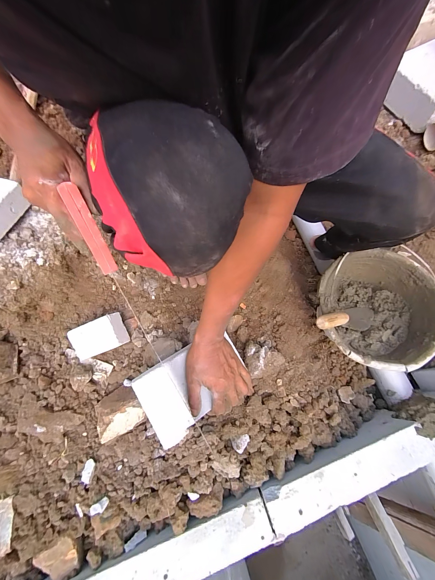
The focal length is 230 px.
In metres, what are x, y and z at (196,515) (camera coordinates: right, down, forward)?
(-0.043, 0.452, 0.458)

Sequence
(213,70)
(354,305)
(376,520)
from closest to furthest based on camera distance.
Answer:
(213,70)
(354,305)
(376,520)

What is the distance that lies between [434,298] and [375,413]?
35.2cm

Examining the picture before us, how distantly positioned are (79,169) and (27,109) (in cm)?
8.7

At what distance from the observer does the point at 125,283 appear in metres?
0.57

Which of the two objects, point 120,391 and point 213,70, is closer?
point 213,70

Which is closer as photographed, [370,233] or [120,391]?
[370,233]

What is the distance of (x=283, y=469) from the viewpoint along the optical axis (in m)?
0.51

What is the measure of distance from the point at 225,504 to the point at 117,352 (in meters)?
0.40

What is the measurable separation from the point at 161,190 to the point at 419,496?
1350 millimetres

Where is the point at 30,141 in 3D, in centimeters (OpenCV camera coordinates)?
(-21.6, -17.1, 26.4)

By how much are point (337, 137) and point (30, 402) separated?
679 millimetres

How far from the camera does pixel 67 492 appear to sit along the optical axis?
455 mm

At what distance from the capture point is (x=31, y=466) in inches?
17.63

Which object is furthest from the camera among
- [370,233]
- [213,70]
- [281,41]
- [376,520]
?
[376,520]

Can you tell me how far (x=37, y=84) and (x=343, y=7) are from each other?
0.774 feet

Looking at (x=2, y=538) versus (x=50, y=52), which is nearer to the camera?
(x=50, y=52)

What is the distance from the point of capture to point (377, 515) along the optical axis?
0.86 m

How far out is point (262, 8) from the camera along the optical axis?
0.437 ft

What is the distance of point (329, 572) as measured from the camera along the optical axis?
1.40m

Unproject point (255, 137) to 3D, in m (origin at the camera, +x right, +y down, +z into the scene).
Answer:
(0.034, -0.135, 0.203)

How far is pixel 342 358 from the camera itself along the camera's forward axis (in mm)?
714

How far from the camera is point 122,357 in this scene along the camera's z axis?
1.704 feet
